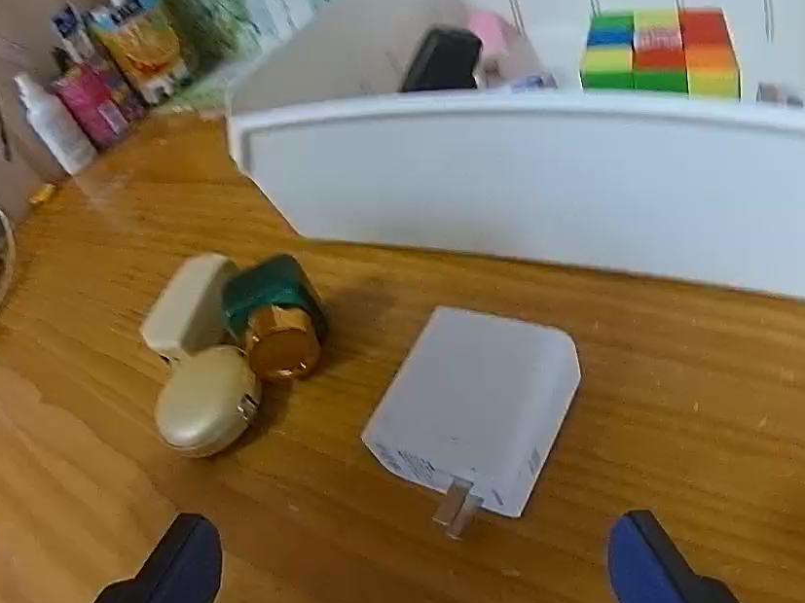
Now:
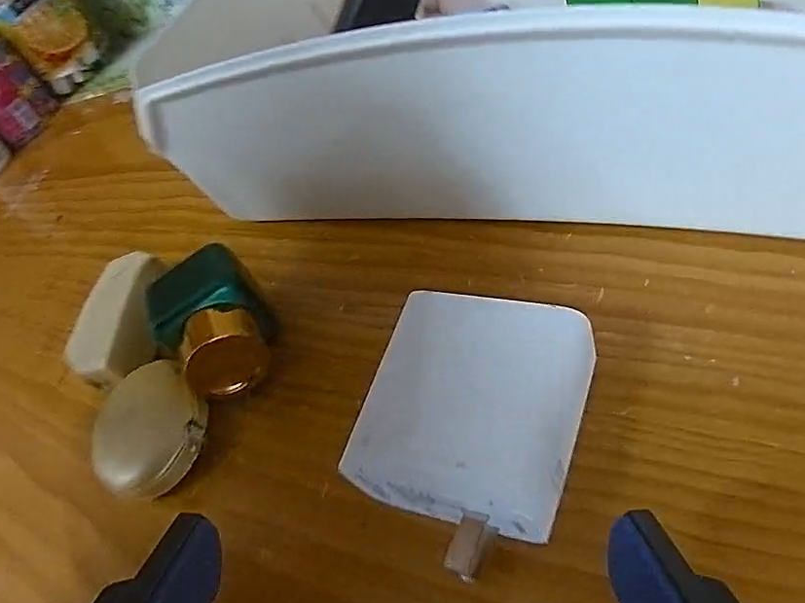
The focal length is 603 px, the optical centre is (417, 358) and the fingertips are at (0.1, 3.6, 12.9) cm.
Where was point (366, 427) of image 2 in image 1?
[386, 411]
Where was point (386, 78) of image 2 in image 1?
[439, 137]
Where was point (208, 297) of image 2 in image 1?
[274, 296]
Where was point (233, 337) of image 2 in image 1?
[292, 330]
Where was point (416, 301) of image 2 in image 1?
[439, 316]
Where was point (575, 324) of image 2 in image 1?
[564, 344]
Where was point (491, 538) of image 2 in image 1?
[474, 507]
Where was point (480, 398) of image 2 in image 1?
[478, 393]
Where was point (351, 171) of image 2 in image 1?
[403, 210]
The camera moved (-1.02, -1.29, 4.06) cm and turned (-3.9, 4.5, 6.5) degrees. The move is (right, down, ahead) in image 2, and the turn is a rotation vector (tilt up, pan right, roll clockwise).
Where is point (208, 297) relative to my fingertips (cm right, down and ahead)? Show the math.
In image 1: (274, 296)
Lens distortion: too large to triangulate
Estimated depth ≈ 18.9 cm
Right of the camera ≈ -6.8 cm
Down from the camera ≈ -2.0 cm
From the fingertips = (right, down, depth) - fingertips = (-6.8, -2.0, 18.9) - (0.1, 3.6, 12.9) = (-6.9, -5.6, 6.0) cm
Between the fingers? no
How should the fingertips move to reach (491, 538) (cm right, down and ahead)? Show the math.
In image 1: (474, 507)
Lens distortion: small
Corrected for the turn = (474, 507) rotated by (3.9, -4.5, -6.5) degrees = (440, 459)
Shift in y = 459 - 538 = -79 px
Pixels from centre = 459 - 358 = 101 px
Depth = (focal length × move down - pixels from centre × move ahead) / shift = (603 × (-1.29) - 101 × 4.06) / (-79) = (-777.87 - 410.06) / (-79) = -1187.93 / (-79) = 15.0 cm
Right of the camera ≈ 1.9 cm
Down from the camera ≈ 4.7 cm
From the fingertips = (right, down, depth) - fingertips = (1.9, 4.7, 15.0) - (0.1, 3.6, 12.9) = (1.8, 1.1, 2.1) cm
Between the fingers? no
